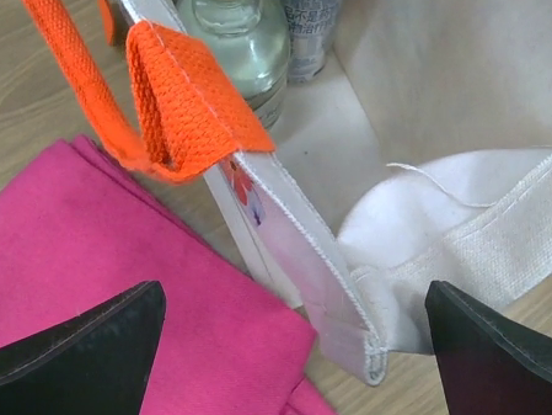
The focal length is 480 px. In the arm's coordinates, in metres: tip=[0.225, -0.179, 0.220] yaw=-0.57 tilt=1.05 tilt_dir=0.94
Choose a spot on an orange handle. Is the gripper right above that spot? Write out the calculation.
Orange handle: pixel (182, 96)
Where the gripper would land: (275, 304)
Gap right in the image ≈ -0.030 m
Gap up in the image ≈ 0.043 m
Image right, in the arm's axes = (cos(yaw), sin(yaw)) = (cos(-0.57), sin(-0.57)) = (0.842, -0.540)
Image up, in the arm's axes = (-sin(yaw), cos(yaw)) = (0.540, 0.842)
Move = gap right * image right + gap up * image up = -0.030 * (0.842, -0.540) + 0.043 * (0.540, 0.842) = (-0.002, 0.052) m
Target = tip + move = (0.225, -0.179) + (-0.002, 0.052) = (0.223, -0.127) m
Length of the move = sqrt((-0.002)^2 + 0.052^2) = 0.052 m
Lined up (within 0.02 m)? 0.052 >= 0.02, so no
